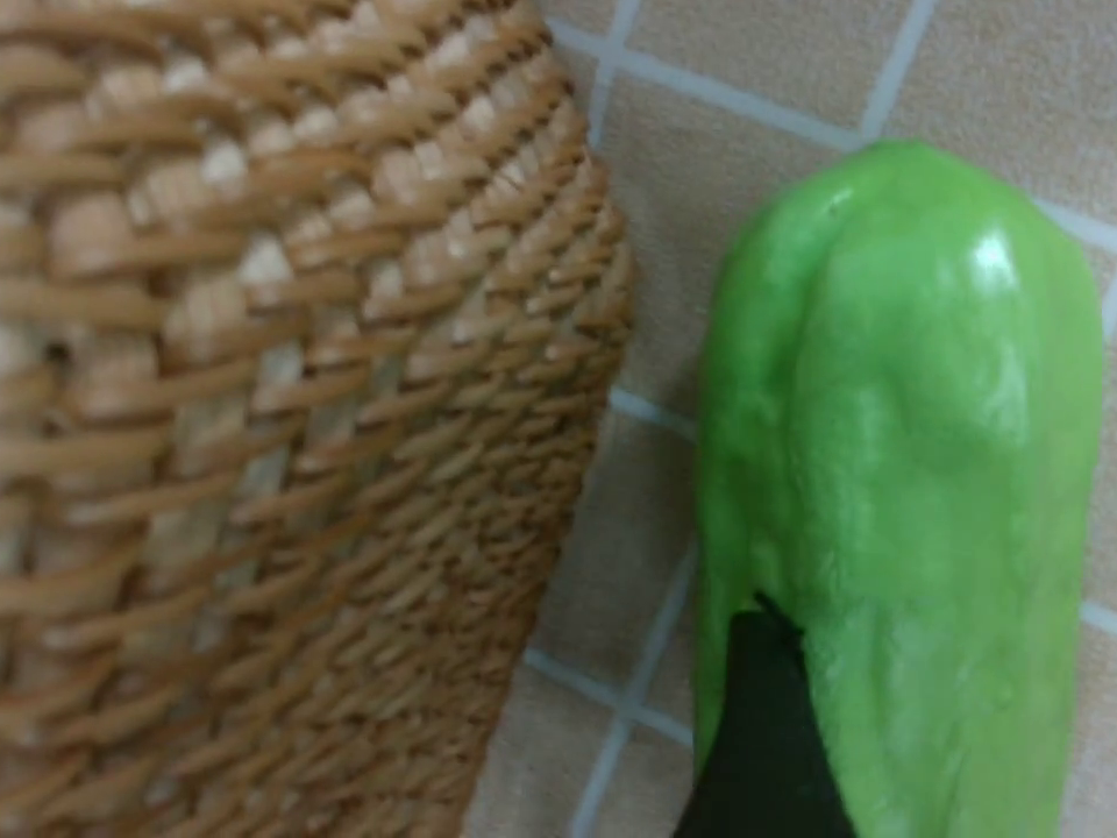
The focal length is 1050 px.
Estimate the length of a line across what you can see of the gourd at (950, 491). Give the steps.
Actual span ≈ 4.4 cm
Endpoints: (696, 482), (1089, 497)
Span in pixels = √((1089 − 696)² + (497 − 482)²) = 393 px
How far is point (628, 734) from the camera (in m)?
0.175
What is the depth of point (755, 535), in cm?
11.6
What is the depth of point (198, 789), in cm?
9.7
